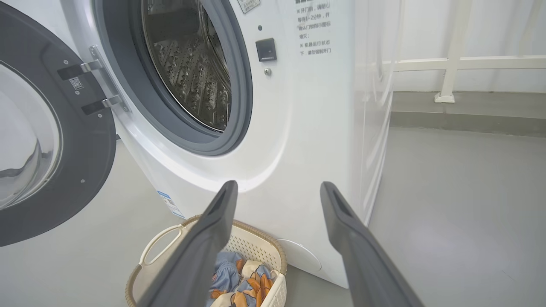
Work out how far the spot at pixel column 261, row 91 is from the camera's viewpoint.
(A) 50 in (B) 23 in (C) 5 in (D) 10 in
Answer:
D
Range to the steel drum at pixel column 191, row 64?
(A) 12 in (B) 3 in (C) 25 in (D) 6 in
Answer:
C
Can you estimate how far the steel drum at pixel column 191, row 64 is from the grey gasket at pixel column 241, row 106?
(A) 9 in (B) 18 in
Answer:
B
